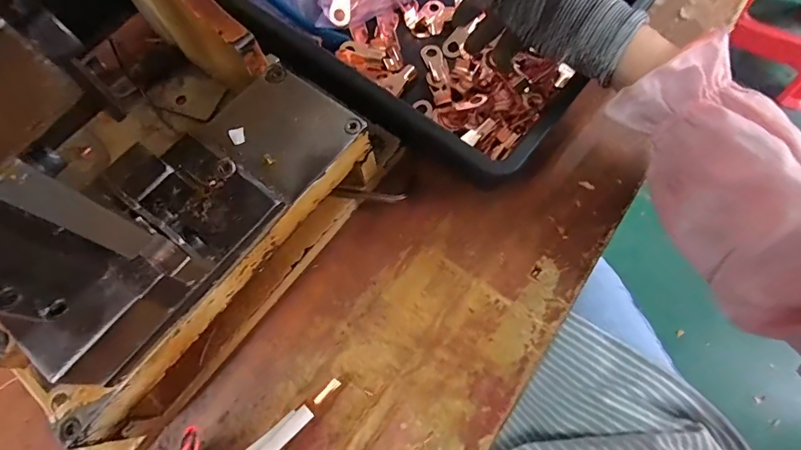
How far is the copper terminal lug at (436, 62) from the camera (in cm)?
39.6
